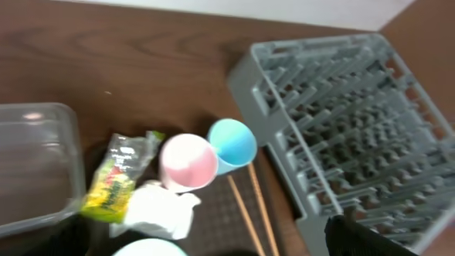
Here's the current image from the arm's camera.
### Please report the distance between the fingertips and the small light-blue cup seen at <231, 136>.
31.4 cm

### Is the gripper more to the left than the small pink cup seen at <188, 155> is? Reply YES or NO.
NO

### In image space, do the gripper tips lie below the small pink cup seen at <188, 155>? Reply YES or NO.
YES

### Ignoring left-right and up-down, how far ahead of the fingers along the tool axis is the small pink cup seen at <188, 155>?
24.4 cm

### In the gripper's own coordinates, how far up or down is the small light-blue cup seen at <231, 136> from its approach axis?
down 10.2 cm

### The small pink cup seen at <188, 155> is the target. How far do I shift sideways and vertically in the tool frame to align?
left 3.1 cm, down 10.7 cm

